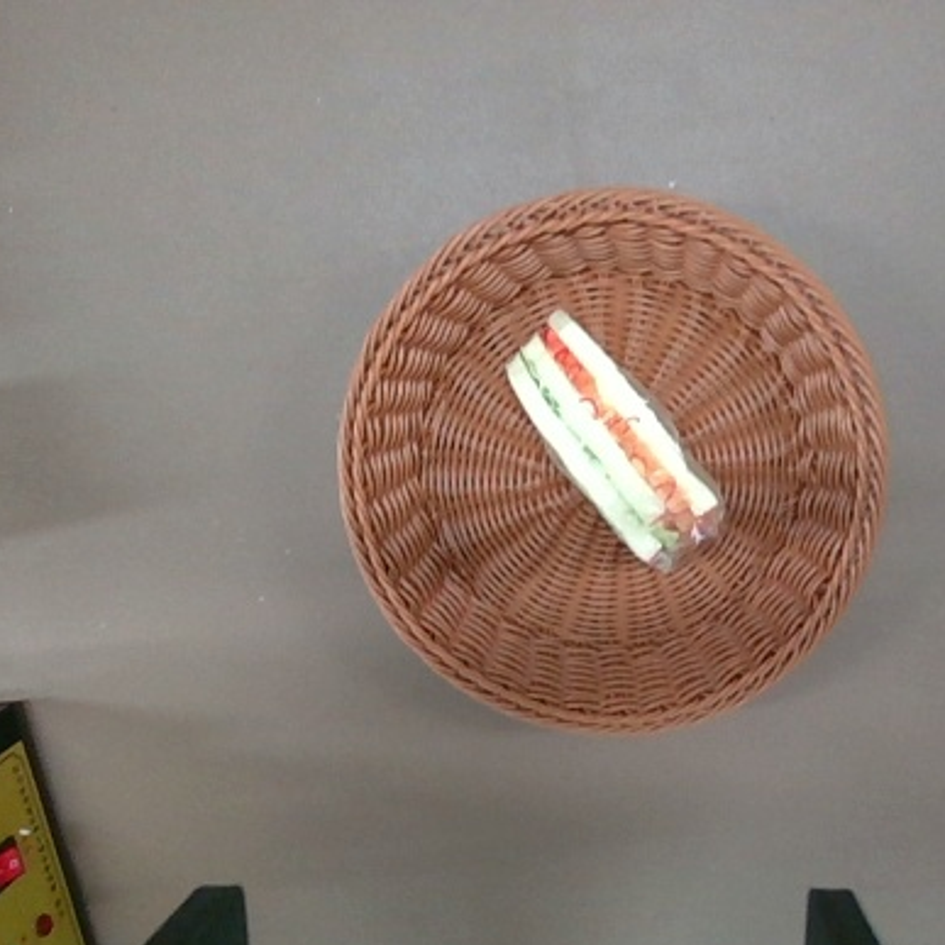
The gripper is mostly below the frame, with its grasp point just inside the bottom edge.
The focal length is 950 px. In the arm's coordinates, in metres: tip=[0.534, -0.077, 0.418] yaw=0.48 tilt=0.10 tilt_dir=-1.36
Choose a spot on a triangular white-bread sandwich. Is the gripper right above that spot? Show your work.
Triangular white-bread sandwich: at (611, 440)
Where the gripper would land: (597, 512)
Error right in the image ≈ 0.010 m
Error up in the image ≈ 0.049 m
Image right, in the arm's axes = (cos(yaw), sin(yaw)) = (cos(0.48), sin(0.48)) = (0.887, 0.462)
Image up, in the arm's axes = (-sin(yaw), cos(yaw)) = (-0.462, 0.887)
Move = error right × image right + error up × image up = 0.010 × (0.887, 0.462) + 0.049 × (-0.462, 0.887) = (-0.014, 0.048) m
Target = tip + move = (0.534, -0.077) + (-0.014, 0.048) = (0.520, -0.029) m
Length of the move = √((-0.014)² + 0.048²) = 0.050 m
Lined up (within 0.02 m)? 0.050 ≥ 0.02, so no
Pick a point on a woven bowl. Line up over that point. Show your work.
Woven bowl: at (492, 562)
Where the gripper would land: (597, 512)
Error right in the image ≈ -0.063 m
Error up in the image ≈ -0.030 m
Image right, in the arm's axes = (cos(yaw), sin(yaw)) = (cos(0.48), sin(0.48)) = (0.887, 0.462)
Image up, in the arm's axes = (-sin(yaw), cos(yaw)) = (-0.462, 0.887)
Move = error right × image right + error up × image up = -0.063 × (0.887, 0.462) + (-0.030) × (-0.462, 0.887) = (-0.042, -0.056) m
Target = tip + move = (0.534, -0.077) + (-0.042, -0.056) = (0.492, -0.133) m
Length of the move = √((-0.042)² + (-0.056)²) = 0.070 m
Already lined up (within 0.02 m)? 0.070 ≥ 0.02, so no
